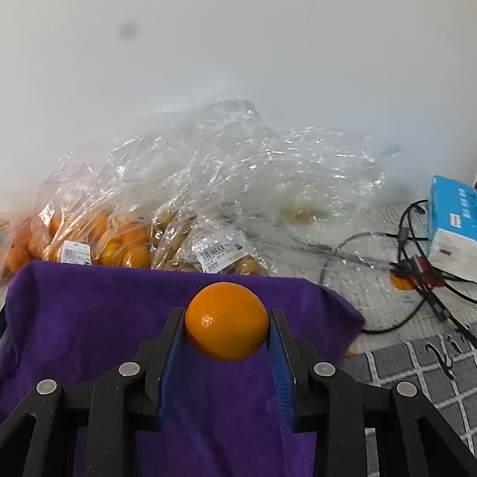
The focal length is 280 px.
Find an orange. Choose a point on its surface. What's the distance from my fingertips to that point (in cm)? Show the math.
Where the fingertips would meet: at (229, 322), depth: about 12.9 cm
Orange: at (227, 320), depth: about 10.1 cm
Ahead = object depth - fingertip depth = 10.1 - 12.9 = -2.8 cm
Right of the fingertips: about -0.1 cm
Down from the fingertips: about -0.9 cm
Straight-line distance = sqrt(ahead^2 + right^2 + down^2) = sqrt((-2.8)^2 + (-0.1)^2 + (-0.9)^2) = 2.9 cm
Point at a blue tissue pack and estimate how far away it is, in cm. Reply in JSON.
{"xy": [461, 245], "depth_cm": 22.9}
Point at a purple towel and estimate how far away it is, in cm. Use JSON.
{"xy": [225, 459], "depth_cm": 15.9}
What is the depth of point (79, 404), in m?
0.06
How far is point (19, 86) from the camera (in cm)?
26.0
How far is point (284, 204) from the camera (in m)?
0.30
